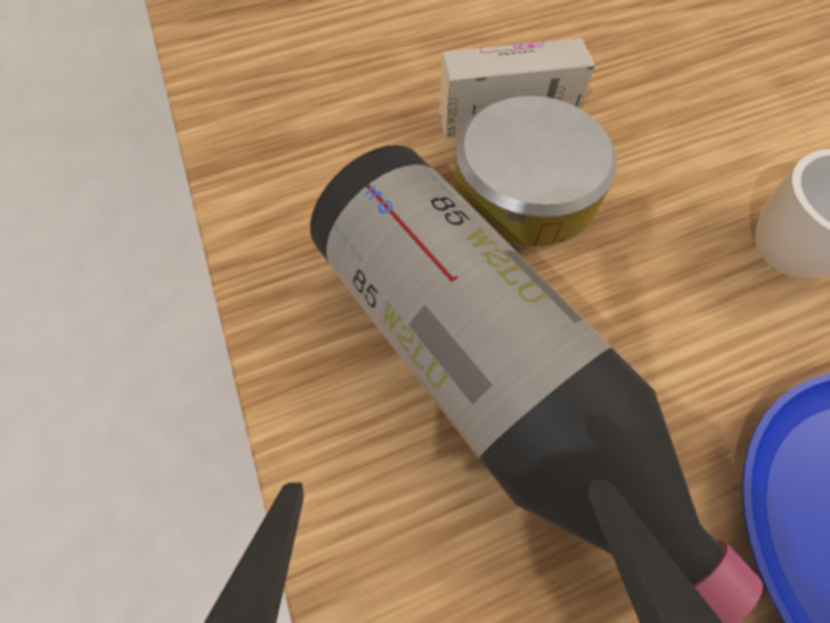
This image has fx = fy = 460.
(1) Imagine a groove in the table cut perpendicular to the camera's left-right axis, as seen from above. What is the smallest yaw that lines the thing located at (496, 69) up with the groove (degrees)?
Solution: roughly 83 deg
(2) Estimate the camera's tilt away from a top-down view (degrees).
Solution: roughly 27 deg
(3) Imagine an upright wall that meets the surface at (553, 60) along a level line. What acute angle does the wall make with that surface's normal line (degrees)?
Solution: roughly 0 deg
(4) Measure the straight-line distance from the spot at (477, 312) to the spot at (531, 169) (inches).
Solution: roughly 4 inches
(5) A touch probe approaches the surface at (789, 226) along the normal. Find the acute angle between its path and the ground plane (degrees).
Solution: roughly 5 deg
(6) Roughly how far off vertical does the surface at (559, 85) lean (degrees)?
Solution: roughly 0 deg
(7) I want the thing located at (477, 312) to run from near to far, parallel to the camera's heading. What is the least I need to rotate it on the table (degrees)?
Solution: roughly 35 deg
